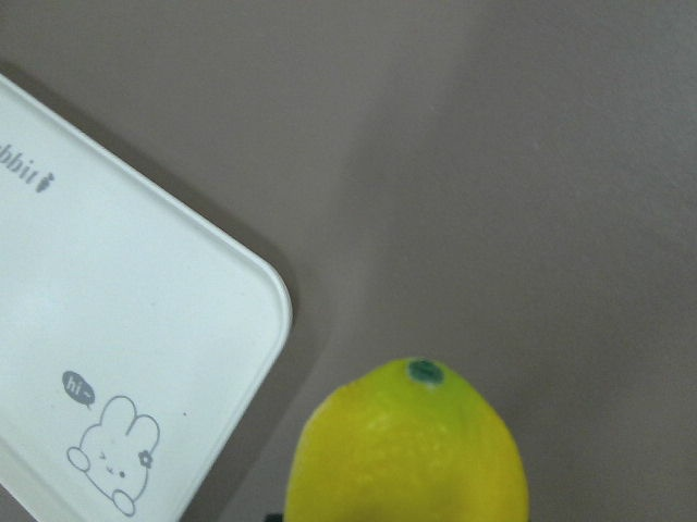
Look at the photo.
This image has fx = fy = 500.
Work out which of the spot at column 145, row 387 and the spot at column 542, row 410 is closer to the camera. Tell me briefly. the spot at column 542, row 410
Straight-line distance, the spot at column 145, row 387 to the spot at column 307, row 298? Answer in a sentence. It's about 11.9 centimetres.
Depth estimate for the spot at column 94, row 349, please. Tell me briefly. About 31.5 centimetres.
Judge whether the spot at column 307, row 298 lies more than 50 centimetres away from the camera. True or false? False.
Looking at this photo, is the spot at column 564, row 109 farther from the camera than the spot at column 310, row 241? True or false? False.
